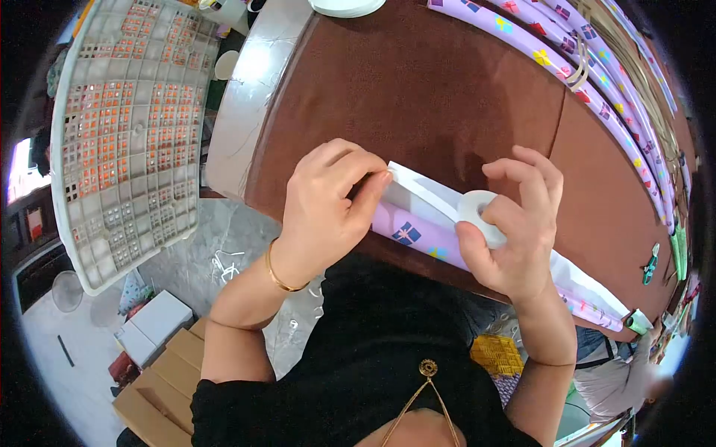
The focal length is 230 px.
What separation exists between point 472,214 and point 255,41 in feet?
1.00

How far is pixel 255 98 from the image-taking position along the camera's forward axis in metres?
0.21

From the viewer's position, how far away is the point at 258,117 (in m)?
0.21

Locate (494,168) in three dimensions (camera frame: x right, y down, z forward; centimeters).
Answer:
(11.3, -4.5, 16.1)

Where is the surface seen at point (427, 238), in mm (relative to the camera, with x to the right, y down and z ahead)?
(65, 14, 208)

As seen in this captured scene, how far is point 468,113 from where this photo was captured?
0.19 m

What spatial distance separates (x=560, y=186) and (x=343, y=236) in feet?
0.60

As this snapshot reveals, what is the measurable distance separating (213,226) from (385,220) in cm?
132.5

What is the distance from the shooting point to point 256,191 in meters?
0.24

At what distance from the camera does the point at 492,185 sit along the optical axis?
0.674 feet

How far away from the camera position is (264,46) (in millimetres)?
189

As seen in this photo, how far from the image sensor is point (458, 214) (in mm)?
183

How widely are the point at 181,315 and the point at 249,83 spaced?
207.6 centimetres

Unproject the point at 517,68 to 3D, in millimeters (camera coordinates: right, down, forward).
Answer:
(180, -173, 164)

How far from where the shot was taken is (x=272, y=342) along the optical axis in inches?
52.31

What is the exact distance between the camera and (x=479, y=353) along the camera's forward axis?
972 millimetres
